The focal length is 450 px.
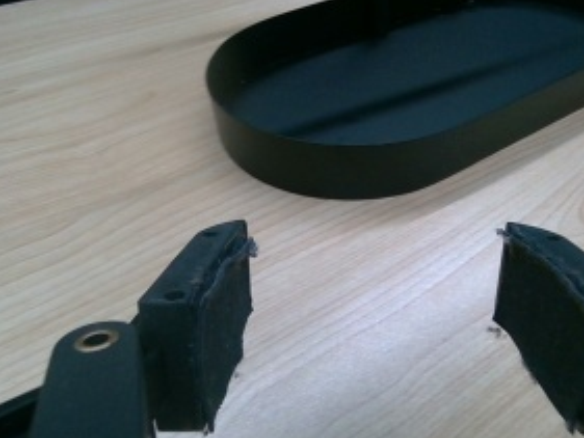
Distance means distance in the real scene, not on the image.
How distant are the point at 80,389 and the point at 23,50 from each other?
1.209 feet

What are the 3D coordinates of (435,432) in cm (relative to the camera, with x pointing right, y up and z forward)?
(4.3, -6.5, 13.1)

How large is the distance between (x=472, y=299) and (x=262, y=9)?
1.028 ft

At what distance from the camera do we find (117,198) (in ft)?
0.729

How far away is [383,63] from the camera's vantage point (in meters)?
0.293

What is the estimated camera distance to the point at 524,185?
0.203 metres

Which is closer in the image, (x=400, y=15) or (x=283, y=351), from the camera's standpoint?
(x=283, y=351)

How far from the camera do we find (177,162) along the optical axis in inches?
9.36

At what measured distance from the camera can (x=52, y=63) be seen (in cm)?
33.4

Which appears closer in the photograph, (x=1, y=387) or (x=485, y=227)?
(x=1, y=387)

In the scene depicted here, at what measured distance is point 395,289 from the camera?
16.9 centimetres

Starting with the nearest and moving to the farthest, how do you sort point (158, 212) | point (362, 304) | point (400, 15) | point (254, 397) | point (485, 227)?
point (254, 397)
point (362, 304)
point (485, 227)
point (158, 212)
point (400, 15)

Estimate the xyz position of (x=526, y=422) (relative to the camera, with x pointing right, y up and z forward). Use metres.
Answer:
(0.072, -0.062, 0.130)

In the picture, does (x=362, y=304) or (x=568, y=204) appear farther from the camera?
(x=568, y=204)

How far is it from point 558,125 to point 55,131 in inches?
11.03

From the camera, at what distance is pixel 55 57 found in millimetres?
341

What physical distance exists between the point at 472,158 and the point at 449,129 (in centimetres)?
3.1

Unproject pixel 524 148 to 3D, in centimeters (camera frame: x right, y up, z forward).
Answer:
(12.0, 3.7, 22.3)

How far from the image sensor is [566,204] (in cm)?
19.2

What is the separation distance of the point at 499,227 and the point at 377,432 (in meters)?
0.103

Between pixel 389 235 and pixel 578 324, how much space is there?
12.2 cm

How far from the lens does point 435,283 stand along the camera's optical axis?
17.0 cm

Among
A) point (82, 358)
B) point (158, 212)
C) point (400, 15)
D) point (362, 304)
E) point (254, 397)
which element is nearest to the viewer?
point (82, 358)
